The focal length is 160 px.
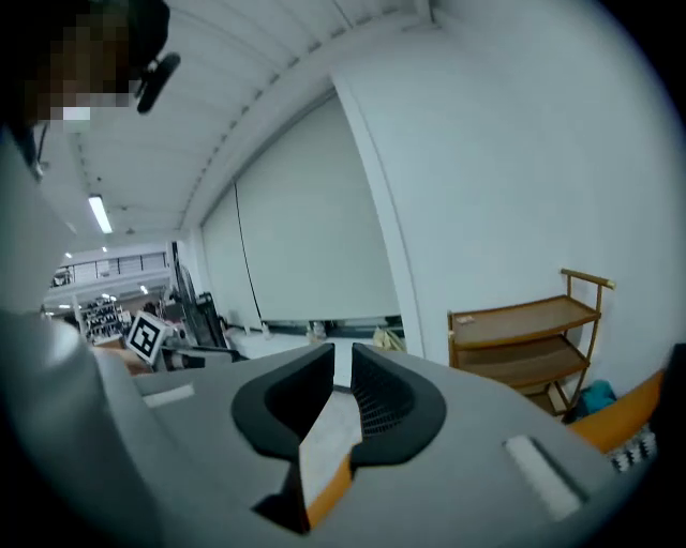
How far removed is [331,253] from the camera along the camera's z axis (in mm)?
1275

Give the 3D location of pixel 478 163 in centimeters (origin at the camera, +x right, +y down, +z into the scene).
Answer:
(68.9, -53.7, 58.2)

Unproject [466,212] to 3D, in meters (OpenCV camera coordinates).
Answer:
(0.620, -0.284, 0.664)

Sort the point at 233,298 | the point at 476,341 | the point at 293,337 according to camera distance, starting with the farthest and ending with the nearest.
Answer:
1. the point at 233,298
2. the point at 293,337
3. the point at 476,341

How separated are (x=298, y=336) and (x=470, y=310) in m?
1.672

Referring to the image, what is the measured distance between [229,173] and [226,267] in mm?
1368

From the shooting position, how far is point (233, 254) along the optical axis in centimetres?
204.6

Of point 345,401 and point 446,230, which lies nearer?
point 446,230

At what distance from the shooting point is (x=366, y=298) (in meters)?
1.199

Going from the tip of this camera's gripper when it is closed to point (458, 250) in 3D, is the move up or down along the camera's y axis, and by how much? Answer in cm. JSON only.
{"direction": "up", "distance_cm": 14.6}

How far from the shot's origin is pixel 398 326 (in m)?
1.331

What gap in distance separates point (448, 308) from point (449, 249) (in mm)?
314

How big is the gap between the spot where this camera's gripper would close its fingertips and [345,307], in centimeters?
121.8

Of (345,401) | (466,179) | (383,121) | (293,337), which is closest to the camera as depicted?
(466,179)

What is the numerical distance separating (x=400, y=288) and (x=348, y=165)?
0.948 metres

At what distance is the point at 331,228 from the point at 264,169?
112.5 cm

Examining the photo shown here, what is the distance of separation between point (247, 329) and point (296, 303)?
1120 millimetres

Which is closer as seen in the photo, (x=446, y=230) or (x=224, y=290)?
(x=446, y=230)

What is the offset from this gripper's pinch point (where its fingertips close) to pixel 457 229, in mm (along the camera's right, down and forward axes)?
(586, -254, 595)

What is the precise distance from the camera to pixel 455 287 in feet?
2.431

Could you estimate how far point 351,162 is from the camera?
107.2cm

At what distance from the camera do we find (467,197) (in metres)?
0.648

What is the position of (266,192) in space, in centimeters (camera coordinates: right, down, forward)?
(-79.9, -82.4, 153.8)

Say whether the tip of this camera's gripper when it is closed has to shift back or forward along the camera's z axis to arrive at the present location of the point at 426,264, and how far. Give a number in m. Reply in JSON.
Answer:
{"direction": "forward", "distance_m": 0.698}

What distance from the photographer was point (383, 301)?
1.139 meters

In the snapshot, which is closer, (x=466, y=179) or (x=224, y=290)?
(x=466, y=179)

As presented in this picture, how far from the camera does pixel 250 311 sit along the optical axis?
2039 mm
